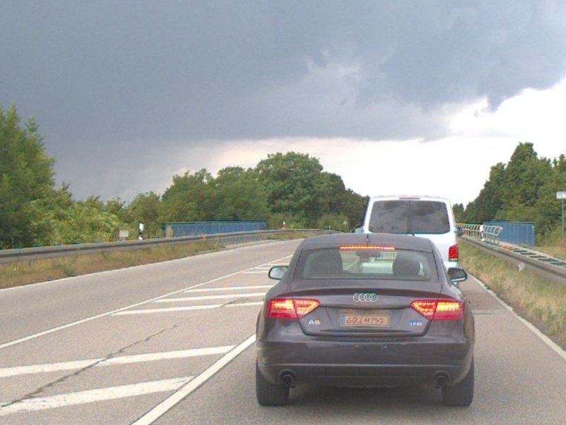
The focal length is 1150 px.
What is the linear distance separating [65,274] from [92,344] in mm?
16831

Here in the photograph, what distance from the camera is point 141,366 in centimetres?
1231

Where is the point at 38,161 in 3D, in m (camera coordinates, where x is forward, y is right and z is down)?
(38.97, -7.93, -1.60)

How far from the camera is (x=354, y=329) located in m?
8.74

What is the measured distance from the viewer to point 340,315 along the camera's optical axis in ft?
28.8

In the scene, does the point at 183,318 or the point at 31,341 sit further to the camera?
the point at 183,318

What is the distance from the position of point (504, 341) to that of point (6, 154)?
27.0 metres

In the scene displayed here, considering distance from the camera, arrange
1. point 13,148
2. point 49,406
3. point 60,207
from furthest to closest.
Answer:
point 60,207
point 13,148
point 49,406

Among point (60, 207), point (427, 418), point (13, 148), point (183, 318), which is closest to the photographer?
point (427, 418)

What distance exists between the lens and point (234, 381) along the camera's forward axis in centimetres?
1126

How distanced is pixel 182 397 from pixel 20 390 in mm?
1536

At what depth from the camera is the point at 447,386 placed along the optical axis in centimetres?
936

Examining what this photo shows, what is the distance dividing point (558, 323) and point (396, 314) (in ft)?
25.8

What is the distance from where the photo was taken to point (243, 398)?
10.1 m

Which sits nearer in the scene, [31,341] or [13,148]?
[31,341]

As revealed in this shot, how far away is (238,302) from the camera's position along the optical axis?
21.9 m

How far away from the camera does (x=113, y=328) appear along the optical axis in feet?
54.7

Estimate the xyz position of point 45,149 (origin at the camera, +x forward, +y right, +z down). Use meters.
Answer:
(39.33, -7.77, -1.99)

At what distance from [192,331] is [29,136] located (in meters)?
24.1

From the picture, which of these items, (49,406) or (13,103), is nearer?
(49,406)

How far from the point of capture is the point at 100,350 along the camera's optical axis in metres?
13.8

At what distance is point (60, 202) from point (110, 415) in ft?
129

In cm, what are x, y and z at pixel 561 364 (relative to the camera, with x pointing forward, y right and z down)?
(1223, 301, 158)
